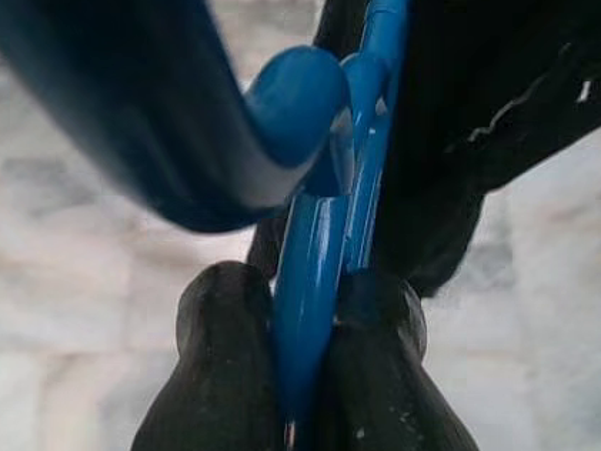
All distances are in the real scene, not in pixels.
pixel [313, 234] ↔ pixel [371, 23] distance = 2.6 inches.
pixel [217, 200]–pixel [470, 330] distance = 33.6 inches.
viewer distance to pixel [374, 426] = 2.4 inches.
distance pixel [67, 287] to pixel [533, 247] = 28.4 inches.
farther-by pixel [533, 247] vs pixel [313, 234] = 33.9 inches.
